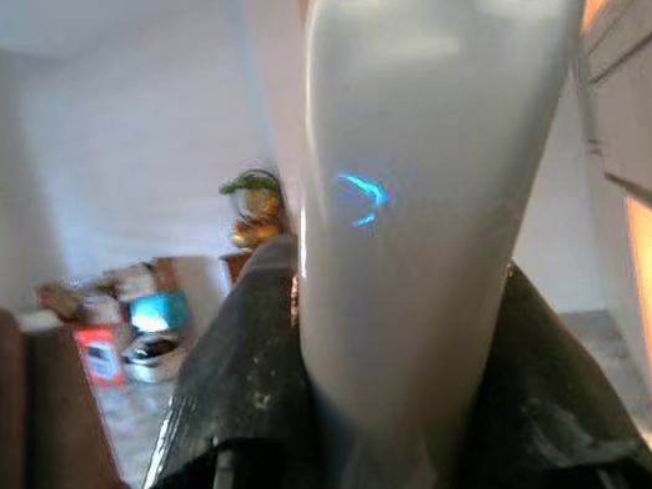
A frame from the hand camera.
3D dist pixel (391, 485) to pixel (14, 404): 40in
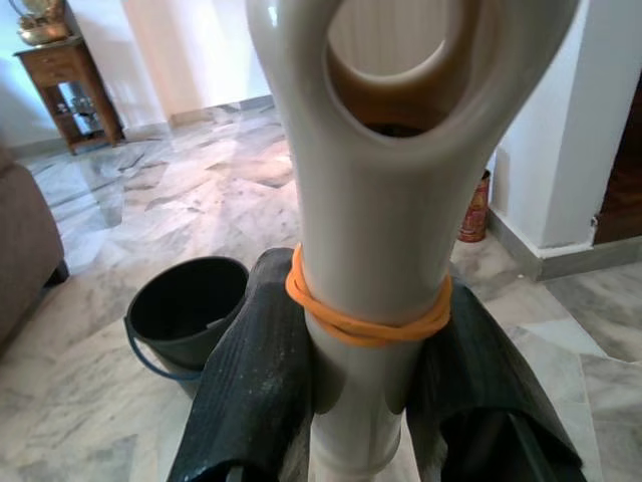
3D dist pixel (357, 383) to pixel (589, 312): 47in
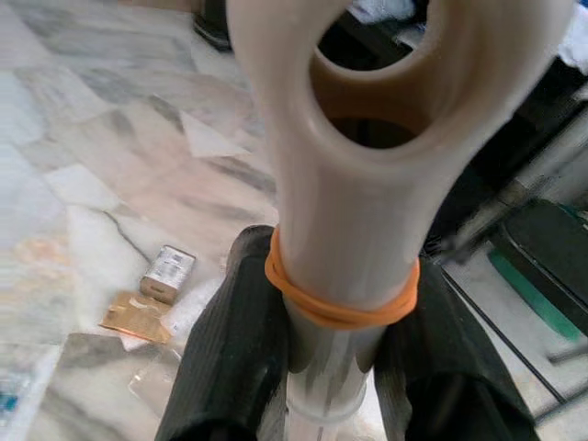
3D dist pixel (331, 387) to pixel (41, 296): 34in
